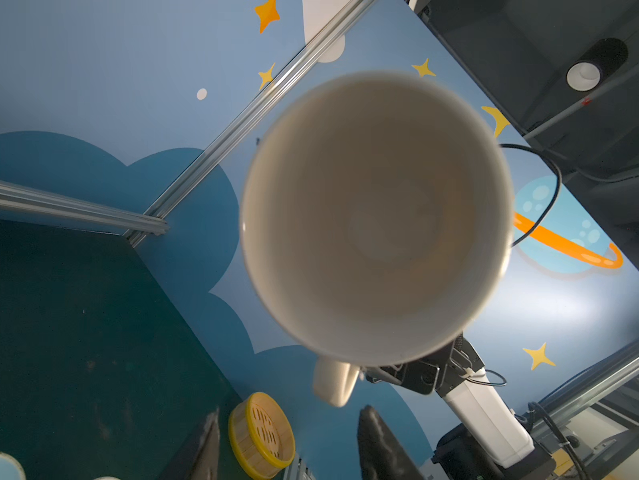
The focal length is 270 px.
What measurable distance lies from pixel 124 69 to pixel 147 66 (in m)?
0.037

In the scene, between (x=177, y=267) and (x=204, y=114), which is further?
(x=177, y=267)

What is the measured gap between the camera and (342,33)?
0.748 meters

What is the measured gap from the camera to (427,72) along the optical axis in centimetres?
75.5

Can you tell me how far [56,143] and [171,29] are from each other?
0.833ft

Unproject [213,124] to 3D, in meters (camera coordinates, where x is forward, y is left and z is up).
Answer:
(0.656, 0.266, 0.263)

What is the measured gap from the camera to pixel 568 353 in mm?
697

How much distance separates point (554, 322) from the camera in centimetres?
70.1

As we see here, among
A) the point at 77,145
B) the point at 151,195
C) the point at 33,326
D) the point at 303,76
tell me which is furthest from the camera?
the point at 303,76

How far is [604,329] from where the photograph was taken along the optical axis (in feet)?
2.305

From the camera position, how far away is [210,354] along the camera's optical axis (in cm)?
70.6

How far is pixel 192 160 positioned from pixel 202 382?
0.523 metres

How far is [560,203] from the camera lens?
0.722 m

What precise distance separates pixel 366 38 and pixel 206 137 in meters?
0.477

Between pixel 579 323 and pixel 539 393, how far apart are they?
0.182 meters

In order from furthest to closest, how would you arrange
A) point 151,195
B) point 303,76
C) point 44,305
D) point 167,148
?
point 303,76 > point 151,195 > point 167,148 > point 44,305

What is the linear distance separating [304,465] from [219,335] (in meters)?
0.408

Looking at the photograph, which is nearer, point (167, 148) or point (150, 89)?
point (150, 89)

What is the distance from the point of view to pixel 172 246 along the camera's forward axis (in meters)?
0.721

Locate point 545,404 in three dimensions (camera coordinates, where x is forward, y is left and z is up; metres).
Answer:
(0.676, -0.534, -0.366)

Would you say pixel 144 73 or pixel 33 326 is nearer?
pixel 33 326

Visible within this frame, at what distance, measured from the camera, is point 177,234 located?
723 millimetres

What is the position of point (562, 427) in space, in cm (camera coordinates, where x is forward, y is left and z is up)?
(66.0, -56.1, -40.6)
